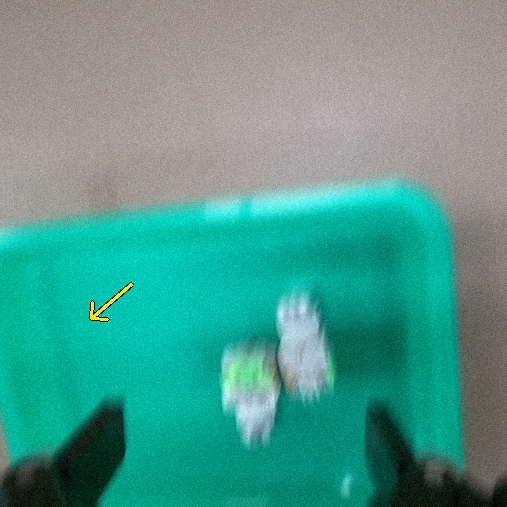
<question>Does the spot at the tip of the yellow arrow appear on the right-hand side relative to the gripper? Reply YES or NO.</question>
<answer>NO.</answer>
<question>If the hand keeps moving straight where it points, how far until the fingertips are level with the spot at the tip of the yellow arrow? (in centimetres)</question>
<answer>~16.1 cm.</answer>
